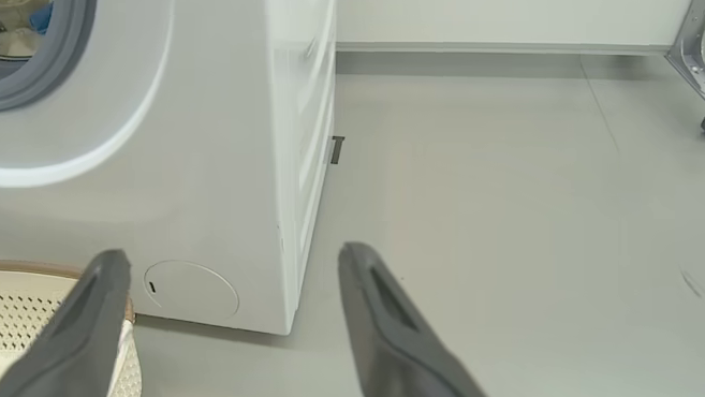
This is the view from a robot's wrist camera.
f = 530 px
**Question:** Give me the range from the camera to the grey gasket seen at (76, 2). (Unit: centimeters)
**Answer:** 36.6 cm, roughly.

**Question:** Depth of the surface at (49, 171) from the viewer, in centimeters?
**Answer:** I'd say 47.8 cm.

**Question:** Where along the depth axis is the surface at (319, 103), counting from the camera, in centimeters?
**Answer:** About 66.5 cm.

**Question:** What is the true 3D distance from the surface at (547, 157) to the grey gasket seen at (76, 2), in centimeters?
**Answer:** Around 76.2 cm, point to point.

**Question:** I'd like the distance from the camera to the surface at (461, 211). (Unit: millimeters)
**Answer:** 819 mm, roughly.

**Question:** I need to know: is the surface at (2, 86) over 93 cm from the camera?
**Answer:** nope

